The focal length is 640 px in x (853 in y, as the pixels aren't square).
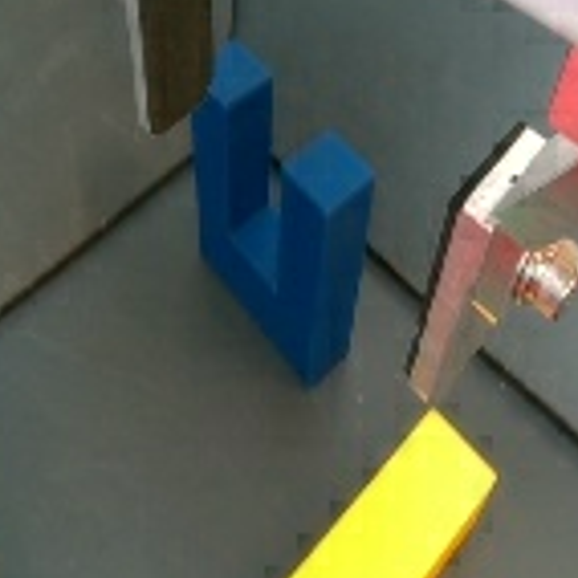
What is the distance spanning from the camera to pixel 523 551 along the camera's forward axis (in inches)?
12.13

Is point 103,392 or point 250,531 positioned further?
point 103,392

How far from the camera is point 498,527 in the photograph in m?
0.314

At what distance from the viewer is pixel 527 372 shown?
1.130 ft

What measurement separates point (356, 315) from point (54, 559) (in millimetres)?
191

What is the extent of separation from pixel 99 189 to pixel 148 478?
0.478 ft

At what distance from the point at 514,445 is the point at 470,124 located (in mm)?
136

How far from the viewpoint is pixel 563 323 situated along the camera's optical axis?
33.8cm

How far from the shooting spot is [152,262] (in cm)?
38.6

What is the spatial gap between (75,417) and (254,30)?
0.235 meters

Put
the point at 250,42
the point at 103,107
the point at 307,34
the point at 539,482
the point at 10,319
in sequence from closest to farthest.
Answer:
the point at 539,482, the point at 10,319, the point at 103,107, the point at 307,34, the point at 250,42

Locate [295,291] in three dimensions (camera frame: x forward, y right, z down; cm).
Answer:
(31.7, 0.3, 0.1)

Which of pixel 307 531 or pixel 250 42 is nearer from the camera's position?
pixel 307 531

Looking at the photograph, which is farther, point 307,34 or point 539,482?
point 307,34

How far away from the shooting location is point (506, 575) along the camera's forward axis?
0.302 m

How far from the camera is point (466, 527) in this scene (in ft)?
0.926

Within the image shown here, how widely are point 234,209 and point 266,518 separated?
0.406 ft

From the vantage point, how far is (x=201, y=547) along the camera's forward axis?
29.8 cm

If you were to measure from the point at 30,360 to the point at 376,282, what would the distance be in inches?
8.00

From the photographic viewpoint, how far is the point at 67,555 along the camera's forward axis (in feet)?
0.958

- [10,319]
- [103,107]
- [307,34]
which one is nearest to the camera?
[10,319]

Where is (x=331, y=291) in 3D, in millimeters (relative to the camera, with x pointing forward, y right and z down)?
(308, 20, 1)

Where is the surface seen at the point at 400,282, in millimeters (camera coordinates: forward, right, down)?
(389, 67, -2)
